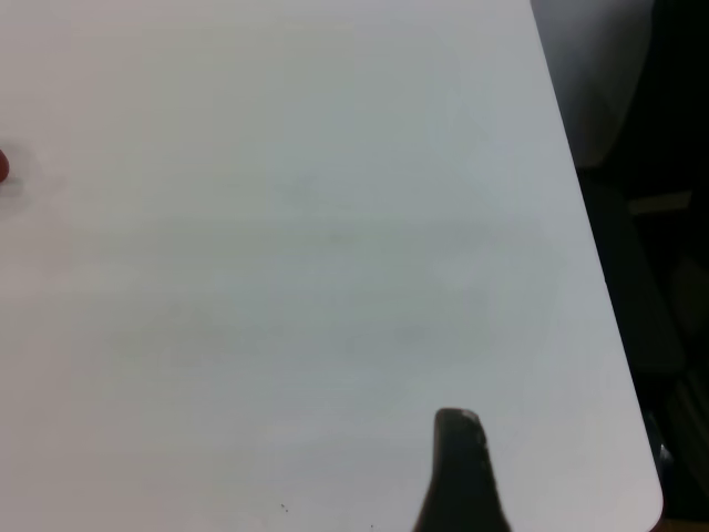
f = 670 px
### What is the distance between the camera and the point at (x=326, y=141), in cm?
About 59.8 centimeters from the camera.

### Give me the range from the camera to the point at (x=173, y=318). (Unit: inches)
I'd estimate 20.0 inches.

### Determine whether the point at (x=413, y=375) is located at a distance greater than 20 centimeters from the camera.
yep

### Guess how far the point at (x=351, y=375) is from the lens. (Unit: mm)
490 millimeters, roughly.

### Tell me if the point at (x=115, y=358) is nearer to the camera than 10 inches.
nope

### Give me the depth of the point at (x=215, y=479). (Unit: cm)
That's 45.1 centimeters.

